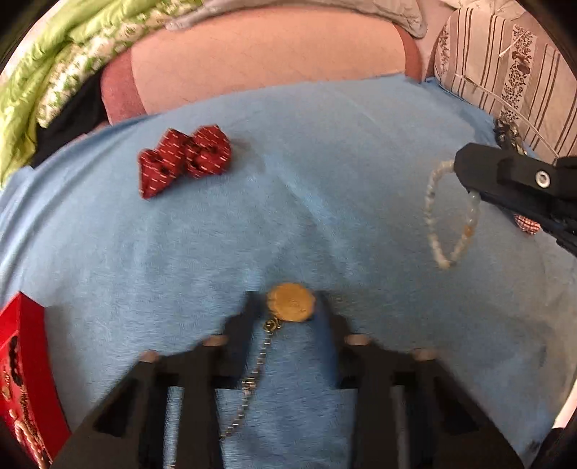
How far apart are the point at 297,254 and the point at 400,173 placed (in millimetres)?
133

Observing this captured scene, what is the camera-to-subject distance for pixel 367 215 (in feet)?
0.514

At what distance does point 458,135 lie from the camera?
0.245 meters

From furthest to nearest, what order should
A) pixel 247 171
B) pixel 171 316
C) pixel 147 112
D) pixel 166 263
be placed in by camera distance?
pixel 147 112 > pixel 247 171 > pixel 166 263 > pixel 171 316

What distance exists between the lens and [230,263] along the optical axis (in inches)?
5.35

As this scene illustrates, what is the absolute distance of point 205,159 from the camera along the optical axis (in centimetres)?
16.4

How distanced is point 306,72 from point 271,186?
0.357 meters

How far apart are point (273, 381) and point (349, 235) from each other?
103mm

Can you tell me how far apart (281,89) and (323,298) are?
35.9 centimetres

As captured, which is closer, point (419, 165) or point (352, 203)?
point (352, 203)

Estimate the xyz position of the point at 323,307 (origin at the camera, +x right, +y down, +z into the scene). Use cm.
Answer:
(1.7, 3.2, 10.0)

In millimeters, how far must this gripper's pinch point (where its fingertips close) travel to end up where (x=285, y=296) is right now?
14

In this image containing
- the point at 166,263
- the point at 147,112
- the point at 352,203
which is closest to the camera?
the point at 166,263

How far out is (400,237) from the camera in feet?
0.475

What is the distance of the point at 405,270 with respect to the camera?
130 millimetres

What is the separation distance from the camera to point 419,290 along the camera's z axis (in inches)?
4.80

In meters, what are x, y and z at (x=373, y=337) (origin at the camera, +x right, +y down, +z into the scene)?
(0.048, 0.053, 0.108)

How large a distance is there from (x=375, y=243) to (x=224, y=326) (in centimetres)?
10.9

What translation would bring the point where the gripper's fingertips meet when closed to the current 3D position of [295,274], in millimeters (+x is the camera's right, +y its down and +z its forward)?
(5, -15, 2)

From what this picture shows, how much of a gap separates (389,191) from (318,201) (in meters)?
0.065

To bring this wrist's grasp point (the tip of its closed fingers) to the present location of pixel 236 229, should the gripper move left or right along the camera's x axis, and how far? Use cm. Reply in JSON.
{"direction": "left", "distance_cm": 3.5}

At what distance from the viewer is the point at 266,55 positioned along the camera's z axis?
0.314 metres

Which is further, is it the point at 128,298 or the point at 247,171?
the point at 247,171

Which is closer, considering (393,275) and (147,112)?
(393,275)

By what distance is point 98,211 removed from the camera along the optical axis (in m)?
0.167

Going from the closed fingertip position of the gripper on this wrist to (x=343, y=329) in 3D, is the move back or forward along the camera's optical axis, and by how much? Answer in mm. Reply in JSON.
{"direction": "back", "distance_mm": 47}

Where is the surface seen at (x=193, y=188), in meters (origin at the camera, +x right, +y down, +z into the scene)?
(-0.080, -0.045, 0.175)
